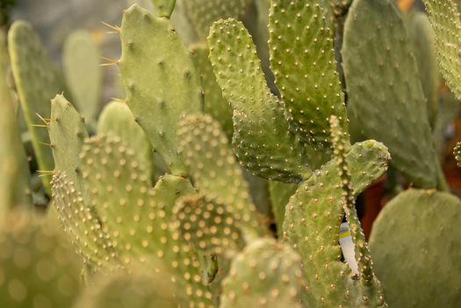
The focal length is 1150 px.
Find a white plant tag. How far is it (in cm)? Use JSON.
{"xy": [348, 247], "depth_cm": 134.3}
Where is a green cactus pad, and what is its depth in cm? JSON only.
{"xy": [157, 80], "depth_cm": 132.9}
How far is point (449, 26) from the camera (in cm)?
132.0
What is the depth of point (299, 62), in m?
1.297
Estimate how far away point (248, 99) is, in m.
1.316
